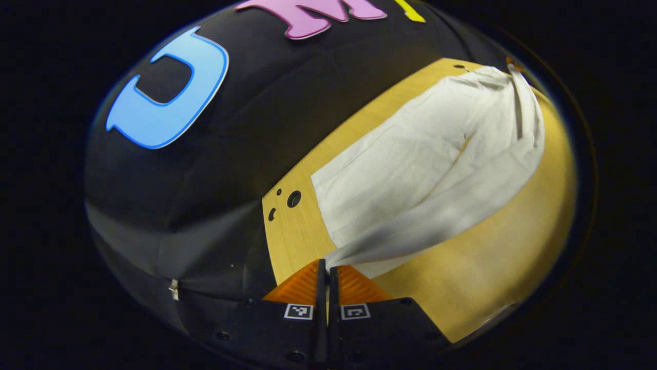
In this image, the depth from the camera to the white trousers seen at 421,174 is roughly 0.263 m.
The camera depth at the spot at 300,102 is 0.333 m.
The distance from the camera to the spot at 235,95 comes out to 0.240 m.
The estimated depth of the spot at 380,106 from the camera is 0.423 m.
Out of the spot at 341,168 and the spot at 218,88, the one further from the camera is the spot at 341,168.
